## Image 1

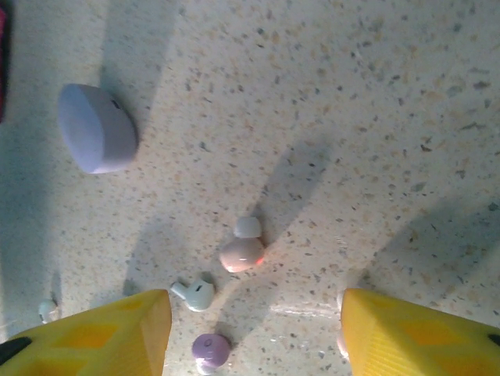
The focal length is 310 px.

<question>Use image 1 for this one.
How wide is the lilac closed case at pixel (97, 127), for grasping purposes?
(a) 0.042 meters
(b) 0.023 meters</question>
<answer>a</answer>
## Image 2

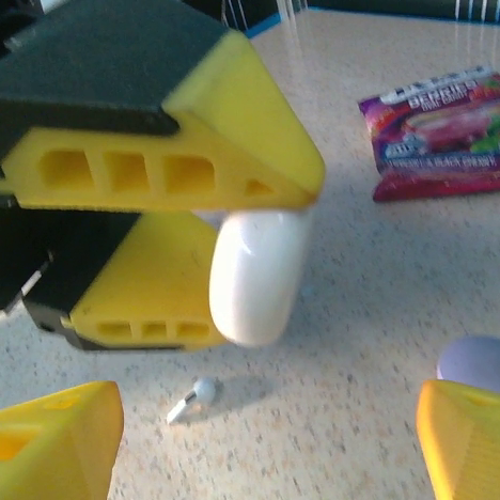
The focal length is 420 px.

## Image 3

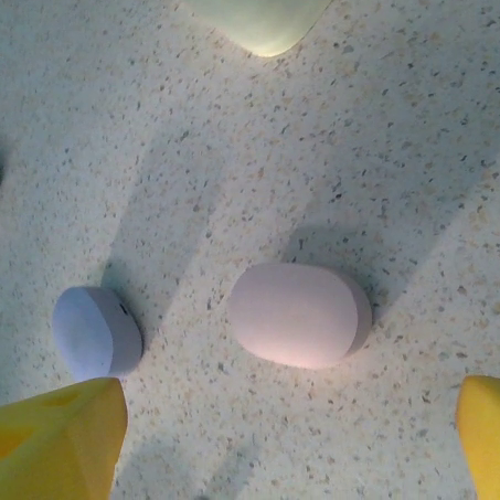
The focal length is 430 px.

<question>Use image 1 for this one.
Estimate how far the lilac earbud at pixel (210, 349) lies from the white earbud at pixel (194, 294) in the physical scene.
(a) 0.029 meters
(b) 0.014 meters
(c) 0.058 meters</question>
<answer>a</answer>
